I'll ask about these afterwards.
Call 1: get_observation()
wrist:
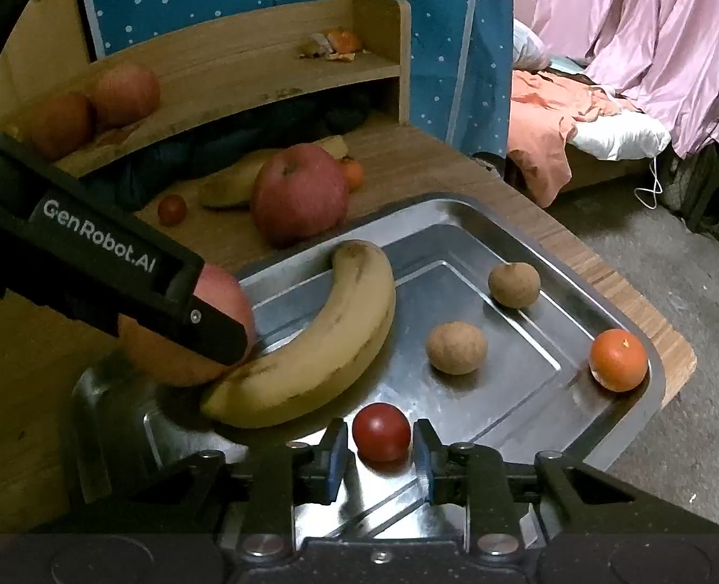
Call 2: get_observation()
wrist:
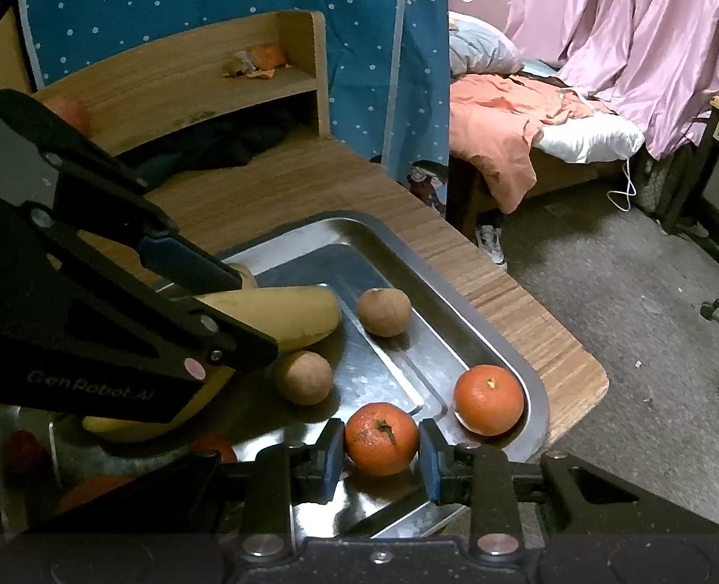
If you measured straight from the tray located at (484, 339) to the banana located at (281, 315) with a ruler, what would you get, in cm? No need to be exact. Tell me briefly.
Between the tray located at (484, 339) and the banana located at (281, 315), the distance is 10 cm.
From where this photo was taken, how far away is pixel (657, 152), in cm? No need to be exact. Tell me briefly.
Pixel (657, 152) is at a depth of 135 cm.
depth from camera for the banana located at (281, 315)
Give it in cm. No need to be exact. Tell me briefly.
The estimated depth of the banana located at (281, 315) from the camera is 17 cm.
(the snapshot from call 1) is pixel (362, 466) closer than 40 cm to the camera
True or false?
True
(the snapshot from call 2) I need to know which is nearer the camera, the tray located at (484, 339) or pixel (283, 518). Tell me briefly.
Looking at the tray located at (484, 339) and pixel (283, 518), the camera sits closer to pixel (283, 518).
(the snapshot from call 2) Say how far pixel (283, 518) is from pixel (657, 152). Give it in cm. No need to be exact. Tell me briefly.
The vector from pixel (283, 518) to pixel (657, 152) has a length of 198 cm.
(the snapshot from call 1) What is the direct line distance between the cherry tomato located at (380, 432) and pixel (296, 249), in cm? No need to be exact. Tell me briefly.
distance from the cherry tomato located at (380, 432) to pixel (296, 249) is roughly 14 cm
